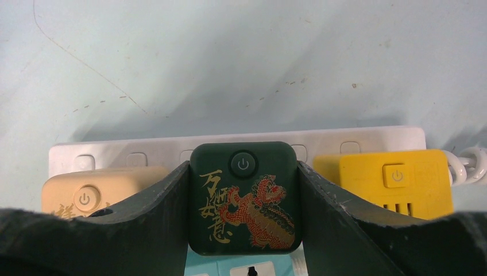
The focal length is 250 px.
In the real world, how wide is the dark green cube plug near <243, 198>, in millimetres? 54mm
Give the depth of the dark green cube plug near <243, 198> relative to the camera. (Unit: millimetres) 120mm
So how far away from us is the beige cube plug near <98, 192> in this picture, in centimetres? 13.2cm
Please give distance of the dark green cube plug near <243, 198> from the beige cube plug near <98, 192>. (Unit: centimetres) 7.9cm
